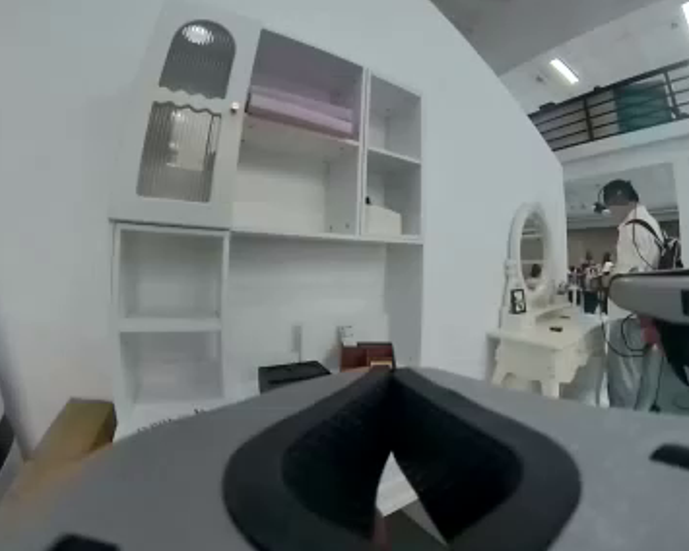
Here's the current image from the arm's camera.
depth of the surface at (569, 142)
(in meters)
The camera is 3.665 meters from the surface at (569, 142).
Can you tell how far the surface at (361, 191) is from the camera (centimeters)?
Around 94.1 centimeters.
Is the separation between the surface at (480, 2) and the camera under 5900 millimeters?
yes
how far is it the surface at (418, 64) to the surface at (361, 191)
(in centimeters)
~101.0 centimeters
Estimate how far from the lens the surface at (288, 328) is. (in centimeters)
Close to 112.2 centimeters.
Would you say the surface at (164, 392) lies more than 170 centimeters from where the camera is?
no
